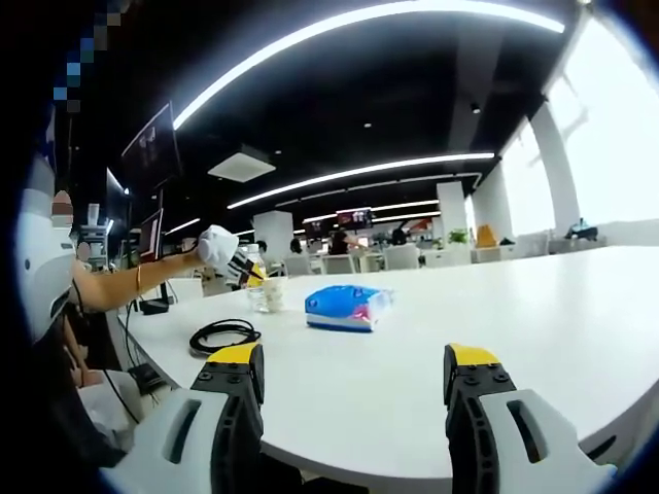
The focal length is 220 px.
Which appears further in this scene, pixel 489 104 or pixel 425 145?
pixel 425 145

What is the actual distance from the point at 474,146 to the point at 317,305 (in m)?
5.104

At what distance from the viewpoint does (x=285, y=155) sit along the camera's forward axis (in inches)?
156.55

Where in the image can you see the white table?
(535, 310)

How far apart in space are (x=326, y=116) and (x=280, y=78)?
111.3 centimetres

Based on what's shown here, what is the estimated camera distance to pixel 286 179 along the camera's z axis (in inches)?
194.57

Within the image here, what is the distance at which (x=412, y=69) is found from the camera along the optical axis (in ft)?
6.518

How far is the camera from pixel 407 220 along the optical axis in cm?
551.0

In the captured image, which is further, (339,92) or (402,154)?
(402,154)

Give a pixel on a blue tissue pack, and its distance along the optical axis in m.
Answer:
(345, 306), 0.374 m

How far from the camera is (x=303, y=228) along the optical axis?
222.53 inches

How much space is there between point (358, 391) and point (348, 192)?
18.731 feet

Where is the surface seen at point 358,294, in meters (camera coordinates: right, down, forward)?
(0.017, 0.079, 0.381)

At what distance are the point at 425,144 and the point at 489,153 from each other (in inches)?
67.48

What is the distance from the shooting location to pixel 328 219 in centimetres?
555.2

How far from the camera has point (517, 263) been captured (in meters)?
0.825

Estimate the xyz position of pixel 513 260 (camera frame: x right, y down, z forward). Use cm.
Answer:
(90.9, 5.9, 96.1)

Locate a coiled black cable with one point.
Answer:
(222, 334)

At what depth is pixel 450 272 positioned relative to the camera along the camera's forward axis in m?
0.932

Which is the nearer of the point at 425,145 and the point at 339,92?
the point at 339,92
